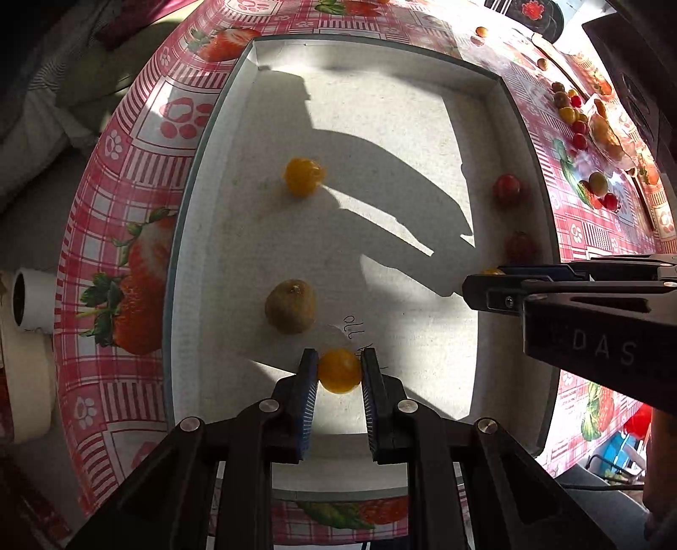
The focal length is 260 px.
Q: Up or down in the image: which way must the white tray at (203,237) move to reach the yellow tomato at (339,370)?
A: Down.
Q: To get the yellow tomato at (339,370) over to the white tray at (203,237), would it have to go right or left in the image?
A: Left.
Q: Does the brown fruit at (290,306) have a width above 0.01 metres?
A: Yes.
